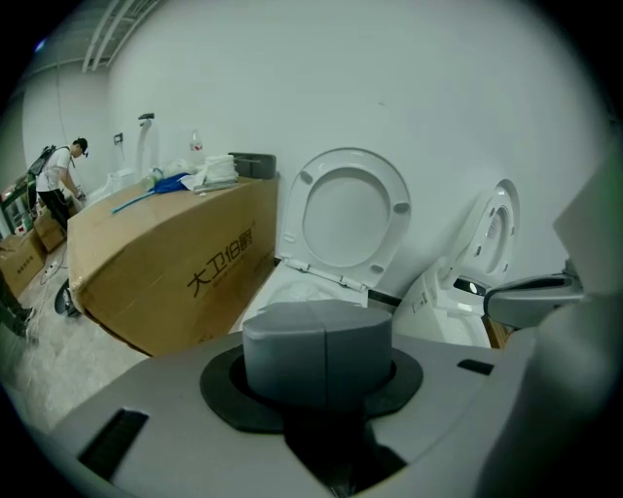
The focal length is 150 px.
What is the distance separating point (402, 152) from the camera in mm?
482

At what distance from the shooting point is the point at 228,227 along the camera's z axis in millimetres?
467

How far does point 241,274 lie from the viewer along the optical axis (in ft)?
2.09

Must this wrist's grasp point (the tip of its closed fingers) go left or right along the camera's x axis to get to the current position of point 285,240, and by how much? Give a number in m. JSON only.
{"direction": "left", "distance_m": 0.095}

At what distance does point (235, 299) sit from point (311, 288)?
1.235 feet

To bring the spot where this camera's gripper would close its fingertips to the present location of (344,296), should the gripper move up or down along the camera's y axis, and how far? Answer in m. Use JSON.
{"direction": "down", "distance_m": 0.110}

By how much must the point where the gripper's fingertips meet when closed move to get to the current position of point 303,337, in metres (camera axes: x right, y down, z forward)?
(-0.012, -0.013, -0.047)

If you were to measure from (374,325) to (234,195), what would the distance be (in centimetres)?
52.2

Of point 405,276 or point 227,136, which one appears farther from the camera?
point 405,276

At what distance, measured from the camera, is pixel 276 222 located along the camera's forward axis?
0.83m

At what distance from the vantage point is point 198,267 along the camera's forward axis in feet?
1.24

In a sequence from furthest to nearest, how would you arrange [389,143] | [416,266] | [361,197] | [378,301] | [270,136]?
[378,301]
[416,266]
[270,136]
[389,143]
[361,197]

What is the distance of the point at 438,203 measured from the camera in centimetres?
54.0

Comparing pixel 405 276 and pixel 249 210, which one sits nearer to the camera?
pixel 249 210

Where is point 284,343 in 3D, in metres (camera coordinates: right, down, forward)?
(-0.013, 0.044, 0.062)

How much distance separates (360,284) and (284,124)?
74.3 cm

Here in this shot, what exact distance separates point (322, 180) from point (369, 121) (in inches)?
15.26

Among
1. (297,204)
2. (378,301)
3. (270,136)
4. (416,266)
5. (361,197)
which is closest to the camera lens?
(361,197)

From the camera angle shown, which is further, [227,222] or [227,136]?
[227,136]

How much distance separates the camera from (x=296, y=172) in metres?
0.65

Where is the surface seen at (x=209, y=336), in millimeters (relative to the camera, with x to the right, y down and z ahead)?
(-420, 355, 486)

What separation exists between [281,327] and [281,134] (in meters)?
0.76

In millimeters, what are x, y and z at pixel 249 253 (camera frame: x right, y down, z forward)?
(-287, 14, 653)

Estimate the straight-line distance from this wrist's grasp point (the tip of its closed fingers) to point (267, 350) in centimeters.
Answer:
5.8

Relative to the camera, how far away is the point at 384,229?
39.1 cm

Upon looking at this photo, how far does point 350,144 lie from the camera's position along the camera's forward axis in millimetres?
524

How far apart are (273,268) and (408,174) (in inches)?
38.35
